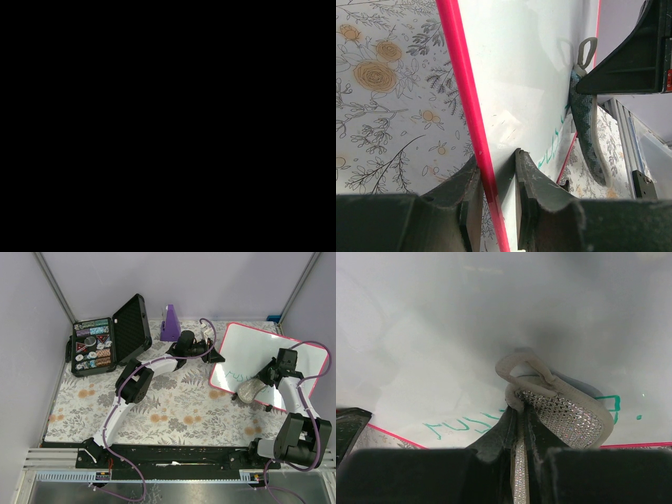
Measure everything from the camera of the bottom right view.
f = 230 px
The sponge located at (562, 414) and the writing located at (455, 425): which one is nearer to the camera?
the sponge
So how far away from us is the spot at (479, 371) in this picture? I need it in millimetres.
138 millimetres
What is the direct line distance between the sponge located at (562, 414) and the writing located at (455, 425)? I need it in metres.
0.120 metres
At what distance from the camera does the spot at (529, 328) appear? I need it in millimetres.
102 millimetres
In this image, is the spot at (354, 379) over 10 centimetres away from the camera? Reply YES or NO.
YES
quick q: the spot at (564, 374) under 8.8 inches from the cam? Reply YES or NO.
YES
